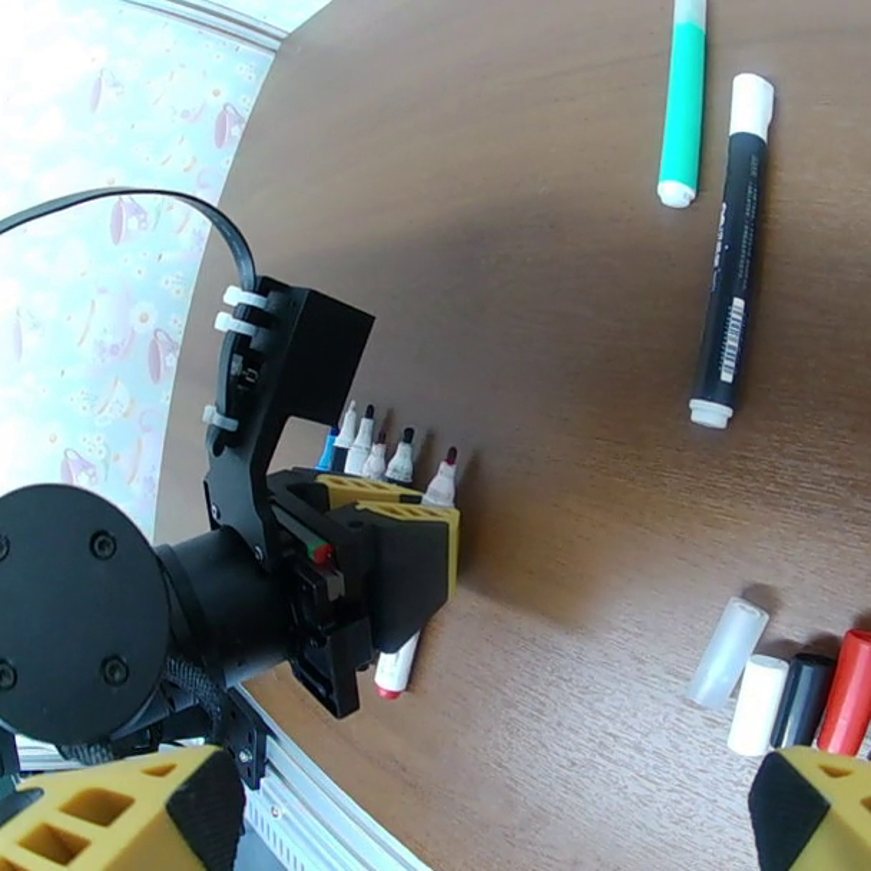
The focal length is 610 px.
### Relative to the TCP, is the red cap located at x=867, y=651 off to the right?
yes

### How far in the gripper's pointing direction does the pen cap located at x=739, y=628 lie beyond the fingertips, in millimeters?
roughly 85 mm

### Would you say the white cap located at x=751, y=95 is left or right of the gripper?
right

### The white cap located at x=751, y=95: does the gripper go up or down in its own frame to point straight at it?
up

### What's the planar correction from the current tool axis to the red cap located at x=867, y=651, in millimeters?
right by 103 mm; down by 29 mm

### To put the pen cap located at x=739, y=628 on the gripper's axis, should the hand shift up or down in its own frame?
down

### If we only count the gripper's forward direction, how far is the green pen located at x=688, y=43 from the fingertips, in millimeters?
roughly 207 mm

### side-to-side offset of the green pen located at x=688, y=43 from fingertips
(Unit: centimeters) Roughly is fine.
right by 7 cm

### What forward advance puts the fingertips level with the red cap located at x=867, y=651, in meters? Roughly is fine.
roughly 0.05 m

